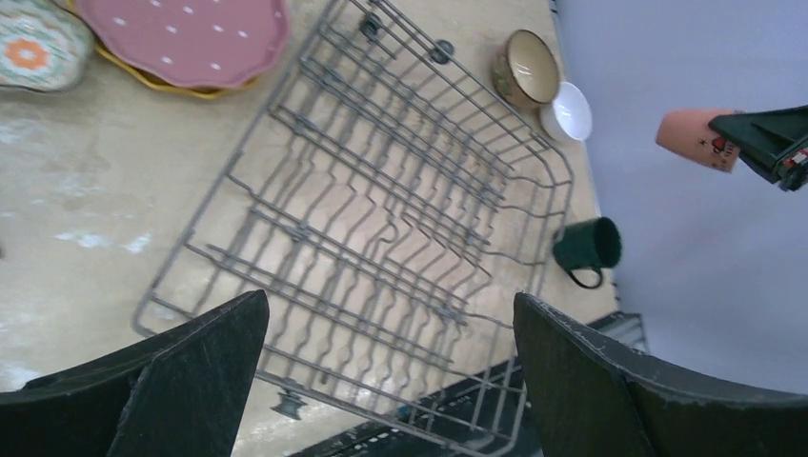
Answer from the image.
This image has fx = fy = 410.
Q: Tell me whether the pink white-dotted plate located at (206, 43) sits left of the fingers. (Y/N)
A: Y.
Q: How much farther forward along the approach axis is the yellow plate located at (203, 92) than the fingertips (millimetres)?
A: The yellow plate located at (203, 92): 319 millimetres.
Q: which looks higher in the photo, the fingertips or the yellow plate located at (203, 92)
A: In the photo, the yellow plate located at (203, 92) appears higher than the fingertips.
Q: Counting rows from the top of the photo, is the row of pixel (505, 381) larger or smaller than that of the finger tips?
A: The row number is larger for pixel (505, 381).
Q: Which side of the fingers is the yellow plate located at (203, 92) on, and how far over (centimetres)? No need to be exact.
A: Best guess: 21 centimetres left.
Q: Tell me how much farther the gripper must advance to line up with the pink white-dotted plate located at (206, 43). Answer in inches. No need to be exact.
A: 14 inches forward.
